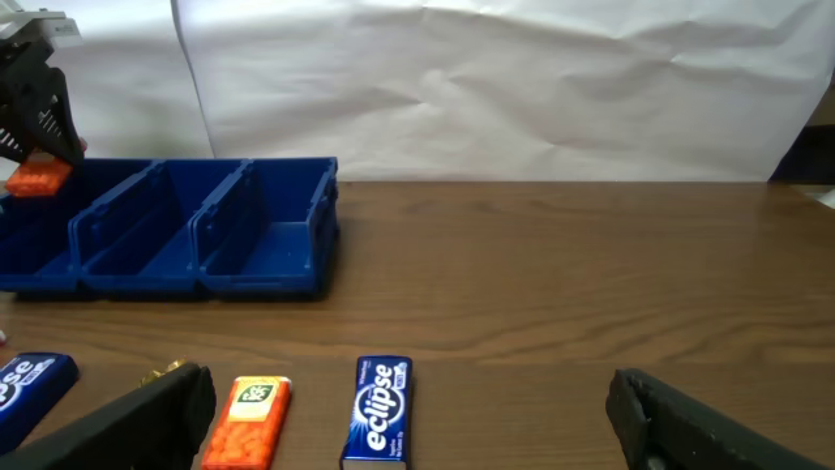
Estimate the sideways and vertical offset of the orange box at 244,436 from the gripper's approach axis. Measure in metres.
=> 0.104 metres left; 0.150 metres down.
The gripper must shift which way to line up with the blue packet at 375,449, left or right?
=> Left.
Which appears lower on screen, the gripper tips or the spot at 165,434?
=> The spot at 165,434.
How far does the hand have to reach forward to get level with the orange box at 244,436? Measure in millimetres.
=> Around 92 millimetres.
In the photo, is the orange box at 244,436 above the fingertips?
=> No.
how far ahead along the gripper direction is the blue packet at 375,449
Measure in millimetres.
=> Around 81 millimetres.
